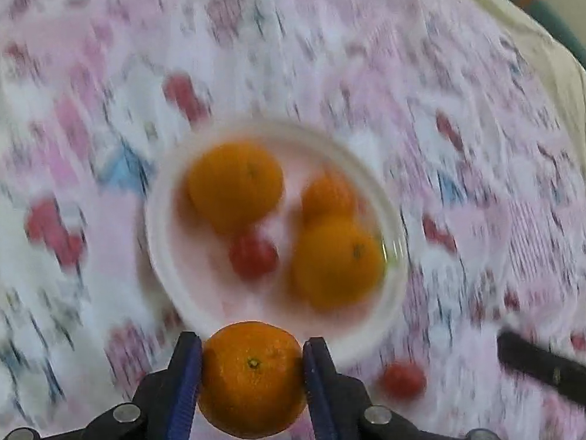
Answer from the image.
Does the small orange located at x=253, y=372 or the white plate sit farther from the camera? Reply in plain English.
It would be the white plate.
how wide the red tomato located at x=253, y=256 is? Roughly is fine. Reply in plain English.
It measures about 30mm.
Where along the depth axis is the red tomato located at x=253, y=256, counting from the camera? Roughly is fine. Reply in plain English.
Maybe 234mm.
